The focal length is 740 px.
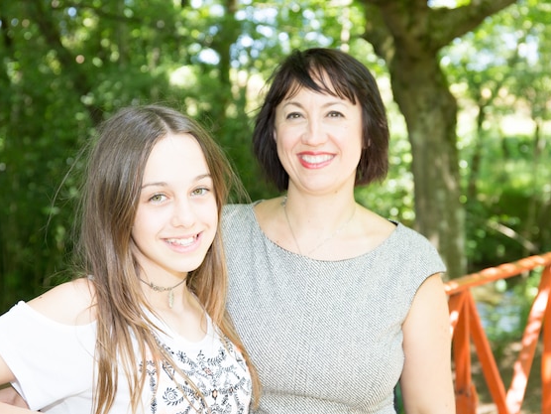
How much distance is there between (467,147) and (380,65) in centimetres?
180

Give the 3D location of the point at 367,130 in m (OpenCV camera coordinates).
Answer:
(0.28, -0.24, 2.30)

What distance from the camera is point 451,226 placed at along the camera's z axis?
497 cm

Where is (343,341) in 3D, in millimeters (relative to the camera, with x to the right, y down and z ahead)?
(190, 374, 2084)

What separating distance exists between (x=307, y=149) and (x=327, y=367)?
635 millimetres

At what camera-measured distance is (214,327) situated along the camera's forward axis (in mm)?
1918

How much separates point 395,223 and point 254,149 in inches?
22.6

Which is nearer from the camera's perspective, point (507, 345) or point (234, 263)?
point (234, 263)

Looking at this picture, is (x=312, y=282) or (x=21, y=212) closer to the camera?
(x=312, y=282)

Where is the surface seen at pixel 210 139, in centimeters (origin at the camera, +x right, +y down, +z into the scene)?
(-16, -17, 185)

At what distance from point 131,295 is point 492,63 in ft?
23.6

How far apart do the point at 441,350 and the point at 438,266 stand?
25 cm

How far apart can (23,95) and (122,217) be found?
17.8 ft

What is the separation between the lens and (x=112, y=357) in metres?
1.57

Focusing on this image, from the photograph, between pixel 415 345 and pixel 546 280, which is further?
pixel 546 280

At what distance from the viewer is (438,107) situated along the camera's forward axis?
4923mm

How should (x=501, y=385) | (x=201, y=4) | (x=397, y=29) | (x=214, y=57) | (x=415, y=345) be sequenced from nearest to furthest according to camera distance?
(x=415, y=345), (x=501, y=385), (x=397, y=29), (x=214, y=57), (x=201, y=4)

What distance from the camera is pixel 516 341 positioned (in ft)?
21.8

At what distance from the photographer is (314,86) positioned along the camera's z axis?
7.19 feet

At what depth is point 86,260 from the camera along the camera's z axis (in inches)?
67.5

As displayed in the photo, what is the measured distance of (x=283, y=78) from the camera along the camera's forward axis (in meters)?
2.27

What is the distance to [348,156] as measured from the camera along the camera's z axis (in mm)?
2223

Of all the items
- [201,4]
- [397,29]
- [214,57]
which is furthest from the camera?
[201,4]
